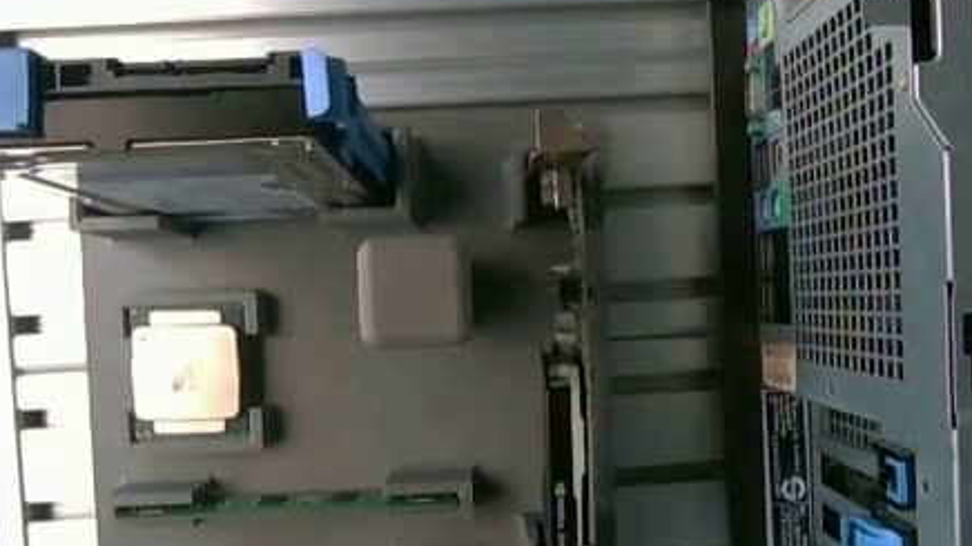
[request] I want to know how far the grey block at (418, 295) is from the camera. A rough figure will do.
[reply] 23 cm, roughly.
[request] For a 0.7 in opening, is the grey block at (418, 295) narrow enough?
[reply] No
